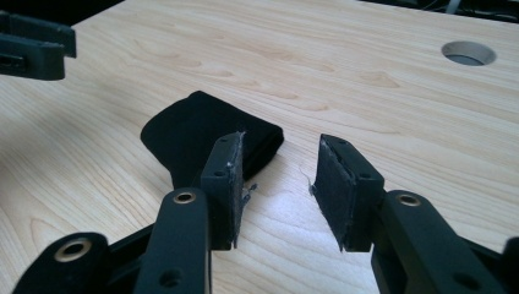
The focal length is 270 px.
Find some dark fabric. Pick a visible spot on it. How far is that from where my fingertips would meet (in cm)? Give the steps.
Where the fingertips would meet: at (280, 162), depth ≈ 11.2 cm
Dark fabric: at (180, 132), depth ≈ 19.1 cm
Ahead = object depth − fingertip depth = 19.1 − 11.2 = 7.9 cm
Right of the fingertips ≈ -6.5 cm
Down from the fingertips ≈ -1.6 cm
Total distance = √(ahead² + right² + down²) = √(7.9² + (-6.5)² + (-1.6)²) = 10.4 cm
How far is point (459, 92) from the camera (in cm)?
24.5
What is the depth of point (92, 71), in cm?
34.3
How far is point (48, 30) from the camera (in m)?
0.20
